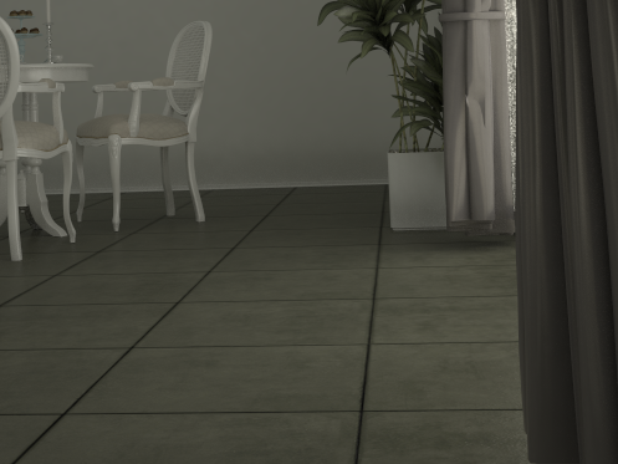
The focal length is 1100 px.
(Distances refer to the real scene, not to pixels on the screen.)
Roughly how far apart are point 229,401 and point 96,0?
225 inches

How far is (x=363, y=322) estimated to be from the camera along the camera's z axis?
3.16 metres

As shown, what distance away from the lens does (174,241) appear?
5.01 m

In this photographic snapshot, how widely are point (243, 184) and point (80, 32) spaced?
1.58 metres

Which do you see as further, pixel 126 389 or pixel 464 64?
pixel 464 64

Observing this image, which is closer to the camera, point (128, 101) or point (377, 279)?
point (377, 279)

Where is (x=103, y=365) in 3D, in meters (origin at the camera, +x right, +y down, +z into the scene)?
(-0.50, 0.32, 2.78)

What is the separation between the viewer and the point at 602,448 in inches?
66.6

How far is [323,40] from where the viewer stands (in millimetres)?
7537

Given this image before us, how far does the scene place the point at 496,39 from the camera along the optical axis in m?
4.39

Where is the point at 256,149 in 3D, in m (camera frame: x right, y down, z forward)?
(-0.36, -0.57, 7.67)

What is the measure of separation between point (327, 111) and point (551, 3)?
19.5ft

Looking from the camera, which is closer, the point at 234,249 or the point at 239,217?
the point at 234,249

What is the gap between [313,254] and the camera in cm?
448

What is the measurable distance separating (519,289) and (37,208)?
3.97 m

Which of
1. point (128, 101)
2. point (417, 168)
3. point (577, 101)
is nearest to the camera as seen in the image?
point (577, 101)

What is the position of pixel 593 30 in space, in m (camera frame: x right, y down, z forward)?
(0.42, -0.29, 1.59)

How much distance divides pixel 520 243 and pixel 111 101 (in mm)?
6251

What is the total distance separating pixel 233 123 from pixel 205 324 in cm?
456

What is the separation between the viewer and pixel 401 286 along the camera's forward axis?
3695 mm

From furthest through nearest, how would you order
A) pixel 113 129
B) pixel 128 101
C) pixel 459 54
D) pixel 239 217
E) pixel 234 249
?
pixel 128 101 → pixel 239 217 → pixel 113 129 → pixel 234 249 → pixel 459 54

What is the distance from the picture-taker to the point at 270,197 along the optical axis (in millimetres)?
6980

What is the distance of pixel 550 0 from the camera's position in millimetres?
1675
